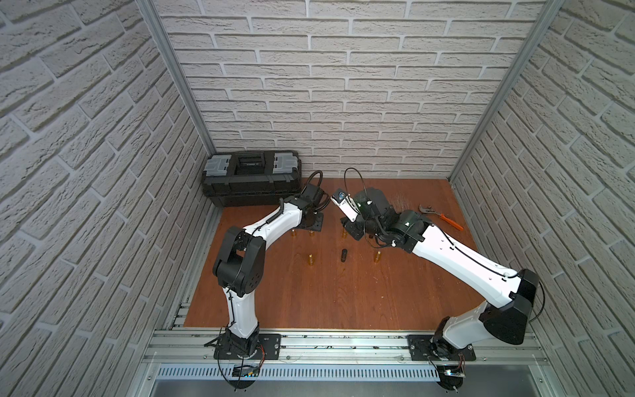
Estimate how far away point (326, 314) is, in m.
0.824
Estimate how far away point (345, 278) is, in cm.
90.4
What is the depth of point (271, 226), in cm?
57.3
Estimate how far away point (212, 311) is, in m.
0.821
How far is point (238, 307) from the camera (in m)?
0.562
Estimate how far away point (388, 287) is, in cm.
88.0
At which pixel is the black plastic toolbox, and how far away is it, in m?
(254, 177), 0.983 m
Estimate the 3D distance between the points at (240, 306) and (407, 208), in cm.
82.4
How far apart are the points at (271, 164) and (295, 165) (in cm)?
10.3
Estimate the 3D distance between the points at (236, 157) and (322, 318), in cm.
71.4
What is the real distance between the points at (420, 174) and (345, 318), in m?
0.821
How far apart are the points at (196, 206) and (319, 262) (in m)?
0.577
